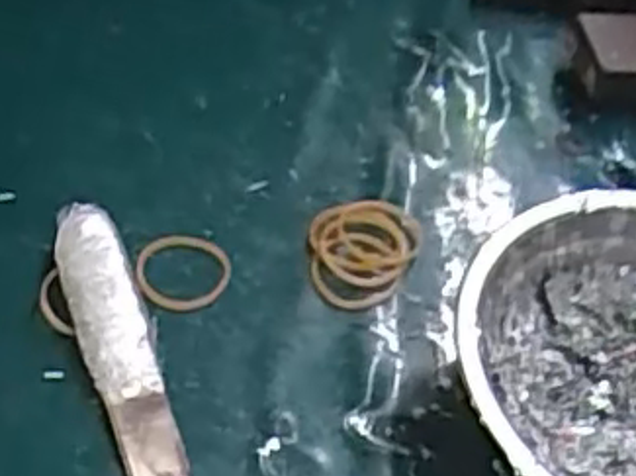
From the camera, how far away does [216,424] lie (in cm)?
32.0

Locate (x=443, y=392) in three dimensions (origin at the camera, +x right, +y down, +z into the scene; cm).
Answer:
(3.7, 4.6, 33.6)

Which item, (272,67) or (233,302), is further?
(272,67)

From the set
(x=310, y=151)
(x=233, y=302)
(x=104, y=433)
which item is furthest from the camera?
(x=310, y=151)

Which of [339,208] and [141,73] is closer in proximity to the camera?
[339,208]

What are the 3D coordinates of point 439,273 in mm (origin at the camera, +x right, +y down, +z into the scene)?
(39, 12, 369)

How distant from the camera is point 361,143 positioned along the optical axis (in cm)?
40.6

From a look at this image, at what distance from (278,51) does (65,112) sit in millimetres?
85

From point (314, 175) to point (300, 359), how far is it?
0.079 m

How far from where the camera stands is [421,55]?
44.5 cm

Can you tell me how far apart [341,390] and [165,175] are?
0.104 m

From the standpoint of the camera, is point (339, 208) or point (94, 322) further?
point (339, 208)

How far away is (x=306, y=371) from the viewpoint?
337 millimetres

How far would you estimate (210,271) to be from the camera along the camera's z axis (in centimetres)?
36.1

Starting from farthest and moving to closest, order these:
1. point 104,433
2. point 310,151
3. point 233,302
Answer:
point 310,151 → point 233,302 → point 104,433

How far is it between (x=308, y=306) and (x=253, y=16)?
141 millimetres

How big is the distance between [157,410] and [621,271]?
0.150 m

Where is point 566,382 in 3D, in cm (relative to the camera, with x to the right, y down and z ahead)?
(7.3, 4.3, 33.8)

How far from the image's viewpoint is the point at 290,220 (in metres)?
0.379

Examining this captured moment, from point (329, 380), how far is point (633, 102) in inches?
6.84

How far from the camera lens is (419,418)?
33.2 centimetres

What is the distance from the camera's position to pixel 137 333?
0.330 m

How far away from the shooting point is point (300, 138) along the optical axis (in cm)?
41.0
